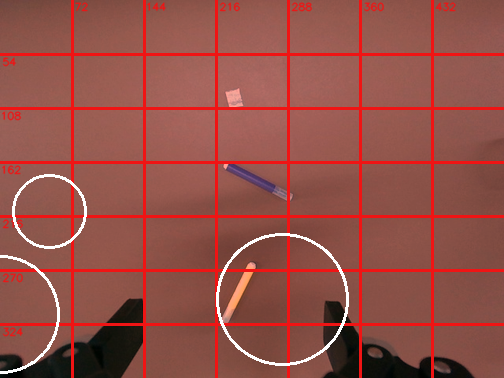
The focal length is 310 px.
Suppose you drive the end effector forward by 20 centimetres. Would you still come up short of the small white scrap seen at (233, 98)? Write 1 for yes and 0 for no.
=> 1
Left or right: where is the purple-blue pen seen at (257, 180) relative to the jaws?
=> Right.
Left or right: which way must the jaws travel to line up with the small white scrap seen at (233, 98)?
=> Left.
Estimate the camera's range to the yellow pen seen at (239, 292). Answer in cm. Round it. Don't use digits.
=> Fifty-eight centimetres.
